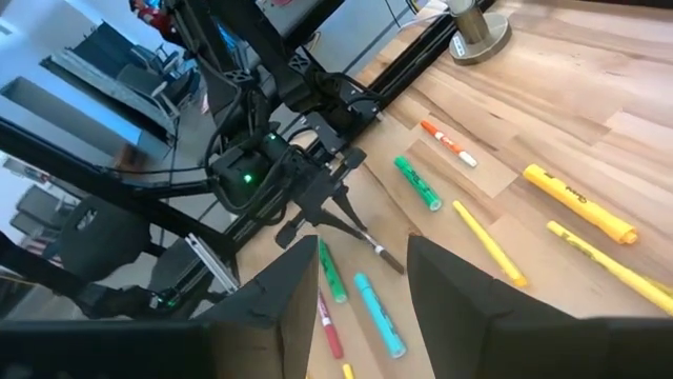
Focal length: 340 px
Seen from the wrist camera, the yellow marker near <617, 230> is offset from the fingertips by 24.5cm right.
The gap from the gripper tips to the green marker near <422, 187> is around 38.6cm.
Ignoring sideways offset, the yellow marker near <617, 230> is ahead of the fingertips along the gripper's axis by 17.7cm.
